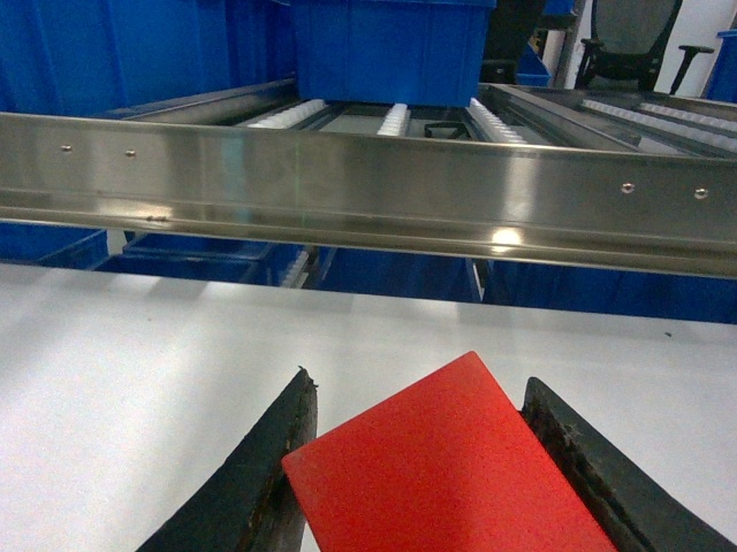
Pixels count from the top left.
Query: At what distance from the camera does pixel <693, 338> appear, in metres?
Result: 0.46 m
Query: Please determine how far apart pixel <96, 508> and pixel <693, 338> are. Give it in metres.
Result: 0.53 m
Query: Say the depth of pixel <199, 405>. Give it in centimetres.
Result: 37 cm
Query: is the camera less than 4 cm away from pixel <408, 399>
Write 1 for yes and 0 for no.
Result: 0
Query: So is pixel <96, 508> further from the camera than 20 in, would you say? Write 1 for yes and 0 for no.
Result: 0
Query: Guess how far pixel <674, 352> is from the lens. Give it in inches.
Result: 17 in
